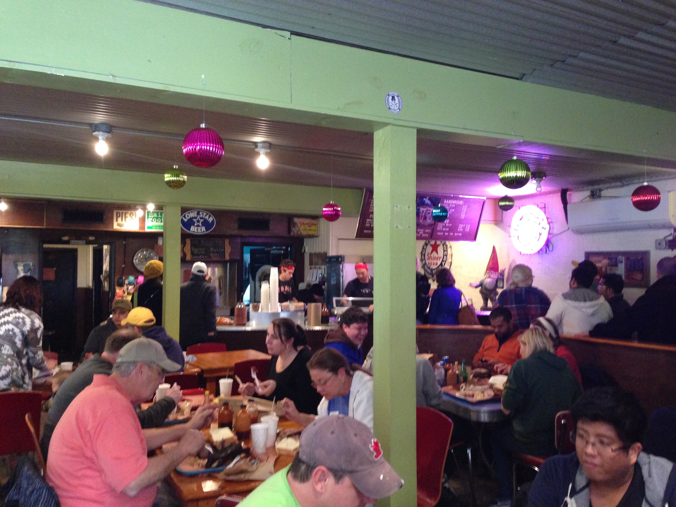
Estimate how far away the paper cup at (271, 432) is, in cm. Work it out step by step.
Edges: (268, 414), (273, 446)
Real size ~ 16.0 cm
Size in the image = sqrt((273 - 268)**2 + (446 - 414)**2) = 32 px
Focal length ~ 640 px
Depth = focal length * real size / size in the image = 640 * 16.0 / 32 = 320.0 cm
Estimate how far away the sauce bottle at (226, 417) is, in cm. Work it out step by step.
Edges: (226, 401), (224, 427)
Real size ~ 13.4 cm
Size in the image = sqrt((226 - 224)**2 + (427 - 401)**2) = 26 px
Depth = focal length * real size / size in the image = 640 * 13.4 / 26 = 329.8 cm
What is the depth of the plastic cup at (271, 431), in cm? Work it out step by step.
Edges: (268, 414), (273, 446)
Real size ~ 16.0 cm
Size in the image = sqrt((273 - 268)**2 + (446 - 414)**2) = 32 px
Depth = focal length * real size / size in the image = 640 * 16.0 / 32 = 320.0 cm
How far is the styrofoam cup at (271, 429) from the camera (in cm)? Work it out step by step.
Edges: (265, 414), (273, 446)
Real size ~ 16.1 cm
Size in the image = sqrt((273 - 265)**2 + (446 - 414)**2) = 33 px
Depth = focal length * real size / size in the image = 640 * 16.1 / 33 = 312.2 cm
